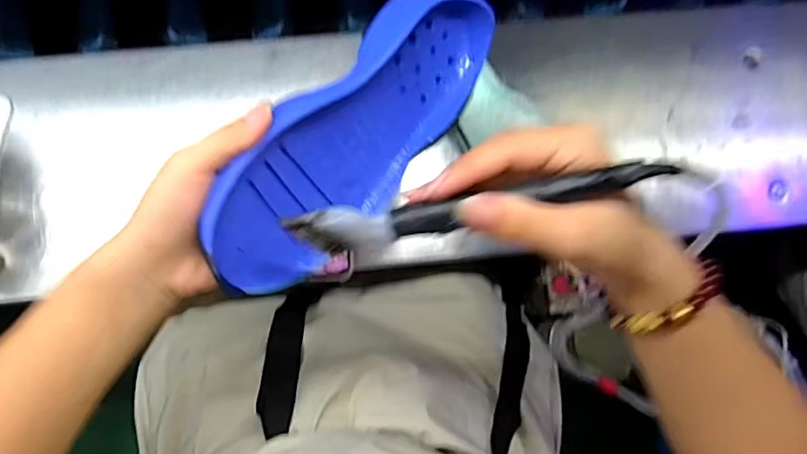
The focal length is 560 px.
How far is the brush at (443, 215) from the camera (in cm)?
25.8
